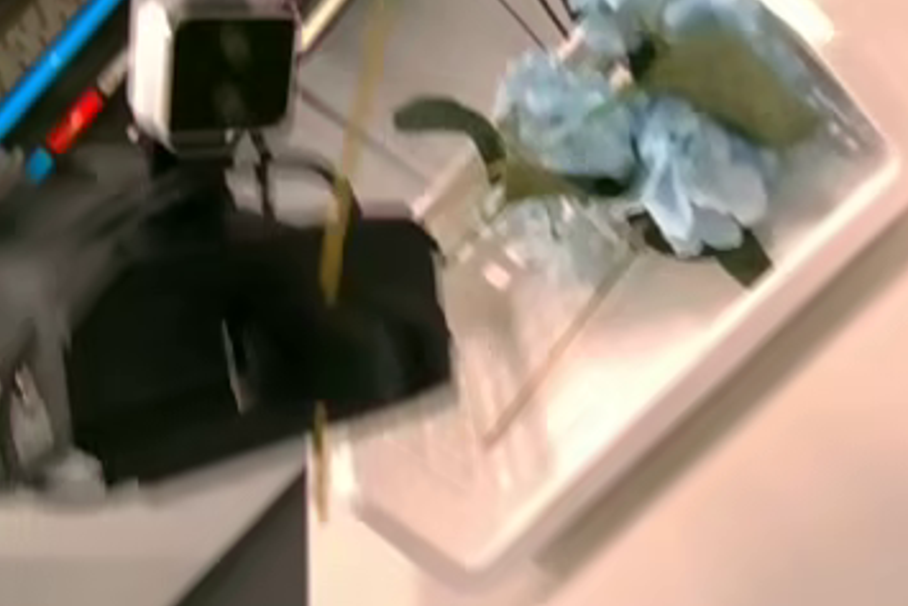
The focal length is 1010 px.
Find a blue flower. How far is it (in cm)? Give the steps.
Pixel: (551, 111)
Edges: (550, 170), (590, 73)
Size in pixels = √((590 - 550)² + (170 - 73)²) = 105 px
Real size ≈ 6.5 cm
Depth = focal length · real size / size in pixels = 1010 · 6.5 / 105 = 62.5 cm
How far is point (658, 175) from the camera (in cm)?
57.4
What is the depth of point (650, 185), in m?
0.576
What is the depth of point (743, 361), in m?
0.565
